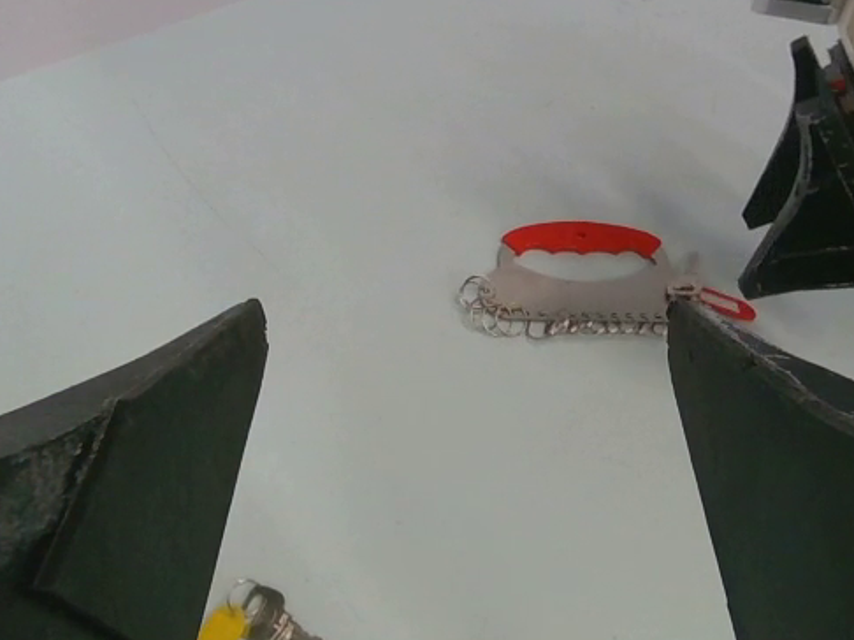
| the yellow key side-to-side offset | 0.119 metres to the left |
